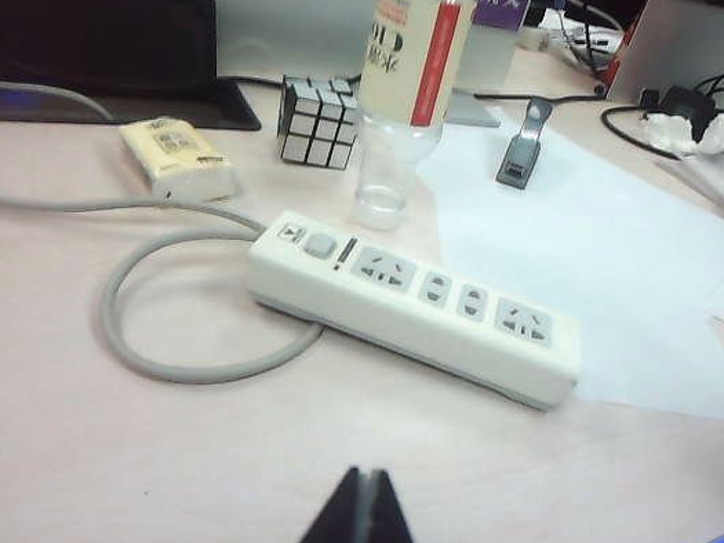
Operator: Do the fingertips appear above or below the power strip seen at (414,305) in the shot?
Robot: below
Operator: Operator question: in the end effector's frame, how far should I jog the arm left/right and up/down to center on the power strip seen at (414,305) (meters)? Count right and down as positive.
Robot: [-0.001, 0.125]
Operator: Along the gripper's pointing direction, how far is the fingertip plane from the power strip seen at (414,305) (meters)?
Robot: 0.217
